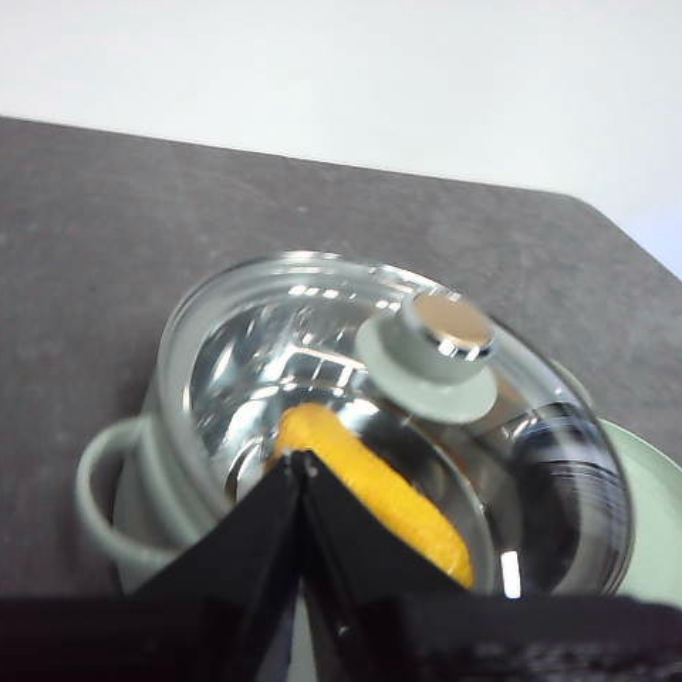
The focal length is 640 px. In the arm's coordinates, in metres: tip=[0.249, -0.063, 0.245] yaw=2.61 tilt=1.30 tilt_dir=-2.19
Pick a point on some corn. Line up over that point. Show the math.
Corn: pixel (374, 488)
Spot straight below the gripper: below the image
Offset right in the image ≈ 0.087 m
Offset up in the image ≈ 0.137 m
Image right, in the arm's axes = (cos(yaw), sin(yaw)) = (cos(2.61), sin(2.61)) = (-0.862, 0.507)
Image up, in the arm's axes = (-sin(yaw), cos(yaw)) = (-0.507, -0.862)
Move = offset right · image right + offset up · image up = 0.087 · (-0.862, 0.507) + 0.137 · (-0.507, -0.862) = (-0.144, -0.074) m
New position = tip + move = (0.249, -0.063) + (-0.144, -0.074) = (0.105, -0.137) m
Distance to move = √((-0.144)² + (-0.074)²) = 0.162 m
Lined up to begin with (within 0.02 m)? 0.162 ≥ 0.02, so no
